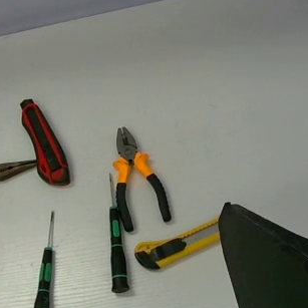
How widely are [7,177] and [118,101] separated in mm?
184

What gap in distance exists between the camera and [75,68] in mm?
599

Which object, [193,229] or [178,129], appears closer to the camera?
[193,229]

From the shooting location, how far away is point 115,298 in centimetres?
40.4

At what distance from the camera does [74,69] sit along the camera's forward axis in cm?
59.8

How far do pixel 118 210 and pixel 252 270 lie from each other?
13.35 inches

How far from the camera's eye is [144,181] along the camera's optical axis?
1.560 ft

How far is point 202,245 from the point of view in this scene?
1.377ft

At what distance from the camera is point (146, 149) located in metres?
0.501

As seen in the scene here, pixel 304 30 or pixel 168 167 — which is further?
pixel 304 30

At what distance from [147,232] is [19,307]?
16.0 centimetres

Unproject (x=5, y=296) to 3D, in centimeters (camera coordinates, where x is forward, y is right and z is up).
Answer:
(41.5, -16.3, -15.7)

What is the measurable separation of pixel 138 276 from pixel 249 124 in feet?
0.753

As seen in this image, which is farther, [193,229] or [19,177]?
[19,177]

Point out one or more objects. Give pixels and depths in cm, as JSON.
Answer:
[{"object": "yellow utility knife", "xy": [177, 246], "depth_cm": 41.7}]

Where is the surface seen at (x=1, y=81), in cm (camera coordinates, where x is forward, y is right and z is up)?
(60.5, -24.3, 11.6)

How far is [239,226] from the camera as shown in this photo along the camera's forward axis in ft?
0.429

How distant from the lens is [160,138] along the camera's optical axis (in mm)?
508
